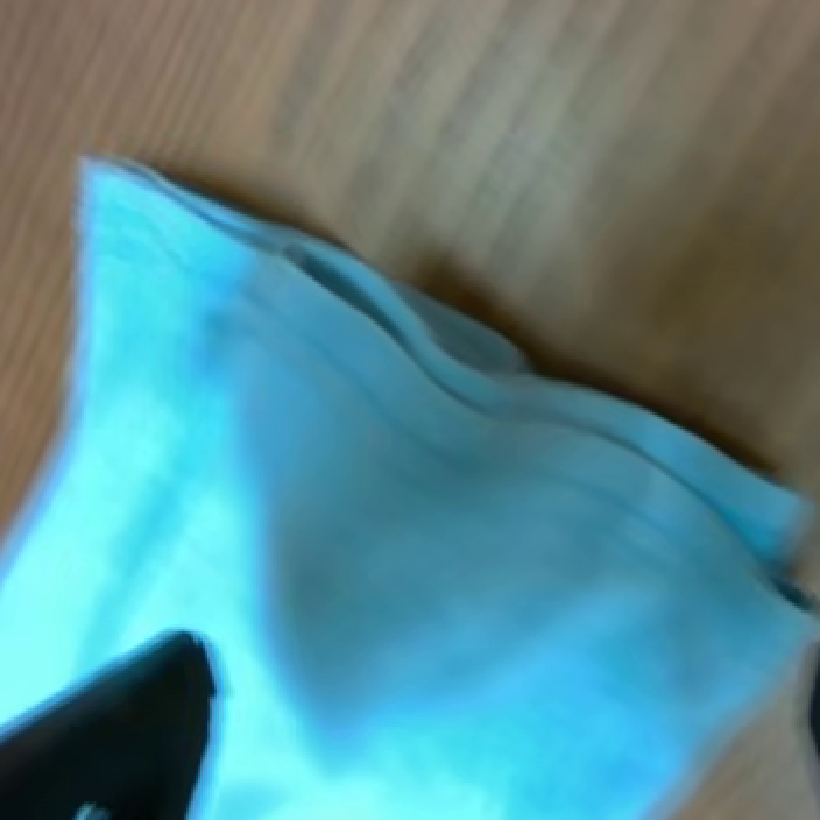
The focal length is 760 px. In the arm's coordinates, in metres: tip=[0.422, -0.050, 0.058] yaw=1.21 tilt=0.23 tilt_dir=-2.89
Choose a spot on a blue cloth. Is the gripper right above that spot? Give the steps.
Blue cloth: pixel (457, 550)
Going straight down, the gripper lands at: (551, 501)
Offset right in the picture ≈ -0.019 m
Offset up in the picture ≈ -0.012 m
Picture right, in the arm's axes = (cos(yaw), sin(yaw)) = (cos(1.21), sin(1.21)) = (0.353, 0.936)
Picture up, in the arm's axes = (-sin(yaw), cos(yaw)) = (-0.936, 0.353)
Move = offset right * picture right + offset up * picture up = -0.019 * (0.353, 0.936) + (-0.012) * (-0.936, 0.353) = (0.005, -0.022) m
Target = tip + move = (0.422, -0.050) + (0.005, -0.022) = (0.427, -0.072) m
Length of the move = sqrt(0.005^2 + (-0.022)^2) = 0.023 m
Lined up (within 0.02 m)? 0.023 >= 0.02, so no
